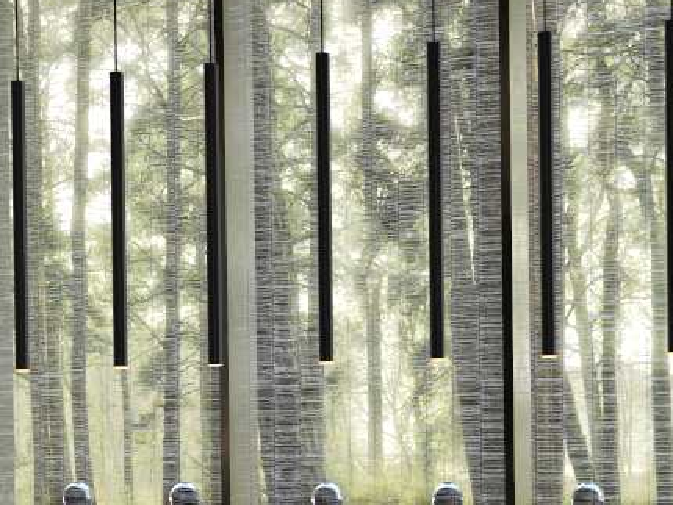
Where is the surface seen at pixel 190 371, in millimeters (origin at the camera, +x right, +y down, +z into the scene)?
(-758, 622, 7278)

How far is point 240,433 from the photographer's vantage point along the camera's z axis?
23.6 ft

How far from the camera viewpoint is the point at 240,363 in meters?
7.26

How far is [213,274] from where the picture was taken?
19.3 ft

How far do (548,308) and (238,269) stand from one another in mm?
2378

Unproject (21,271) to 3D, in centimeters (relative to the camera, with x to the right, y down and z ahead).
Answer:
(-137, 9, 624)

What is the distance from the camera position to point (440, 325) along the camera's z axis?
5.51 m

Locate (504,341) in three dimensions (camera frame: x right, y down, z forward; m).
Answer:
(0.81, 0.42, 6.62)

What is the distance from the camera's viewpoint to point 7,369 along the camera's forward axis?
794cm

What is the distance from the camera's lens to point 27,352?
20.4 ft

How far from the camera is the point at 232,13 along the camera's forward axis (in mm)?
7404

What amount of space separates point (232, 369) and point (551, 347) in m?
2.30

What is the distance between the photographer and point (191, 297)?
861 inches

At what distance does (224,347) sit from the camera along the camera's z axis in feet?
23.5
